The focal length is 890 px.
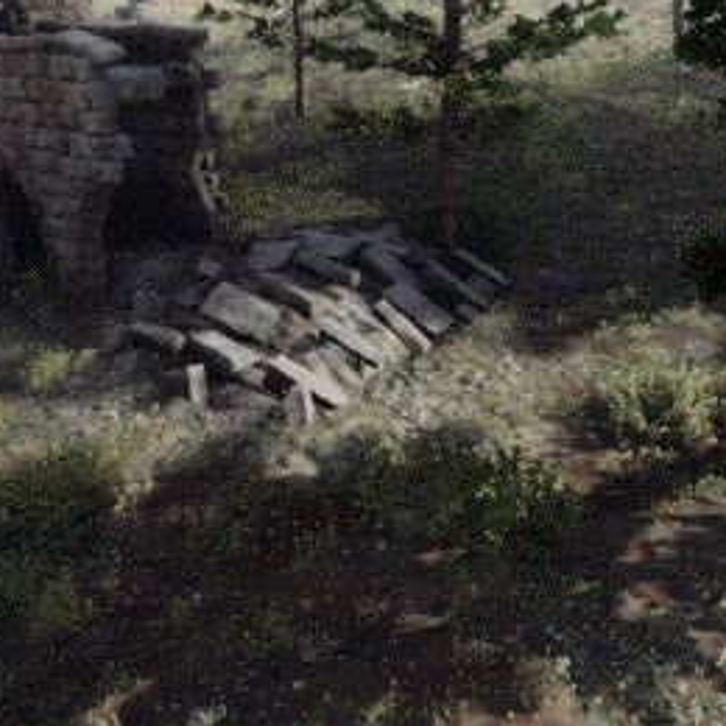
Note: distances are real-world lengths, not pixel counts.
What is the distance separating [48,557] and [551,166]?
14000mm

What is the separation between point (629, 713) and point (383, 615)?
259 cm

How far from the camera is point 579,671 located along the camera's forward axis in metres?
8.44

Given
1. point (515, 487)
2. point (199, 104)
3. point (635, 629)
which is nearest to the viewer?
point (635, 629)

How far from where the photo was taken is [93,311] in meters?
16.7

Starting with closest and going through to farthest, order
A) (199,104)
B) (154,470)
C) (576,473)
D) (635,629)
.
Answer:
(635,629)
(576,473)
(154,470)
(199,104)

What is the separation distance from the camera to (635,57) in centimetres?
2731

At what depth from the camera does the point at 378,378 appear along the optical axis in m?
13.4

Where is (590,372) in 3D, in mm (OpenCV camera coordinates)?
(3238, 129, 12894)

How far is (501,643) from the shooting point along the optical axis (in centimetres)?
879

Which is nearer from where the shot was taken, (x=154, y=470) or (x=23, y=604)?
(x=23, y=604)

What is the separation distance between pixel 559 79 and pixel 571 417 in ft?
52.1

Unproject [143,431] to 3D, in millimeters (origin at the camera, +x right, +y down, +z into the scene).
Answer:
(-3264, 1003, 13162)

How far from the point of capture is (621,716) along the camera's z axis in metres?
7.98

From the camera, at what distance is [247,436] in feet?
41.0

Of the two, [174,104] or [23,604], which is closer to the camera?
[23,604]

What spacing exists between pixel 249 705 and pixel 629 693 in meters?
3.56

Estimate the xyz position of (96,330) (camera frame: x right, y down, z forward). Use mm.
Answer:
(-4874, -596, 16121)

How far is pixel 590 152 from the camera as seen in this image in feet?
68.9

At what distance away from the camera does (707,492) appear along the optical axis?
1046cm

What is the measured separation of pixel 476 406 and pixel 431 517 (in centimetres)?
230

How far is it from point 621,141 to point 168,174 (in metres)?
10.8

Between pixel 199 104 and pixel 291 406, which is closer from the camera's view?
pixel 291 406
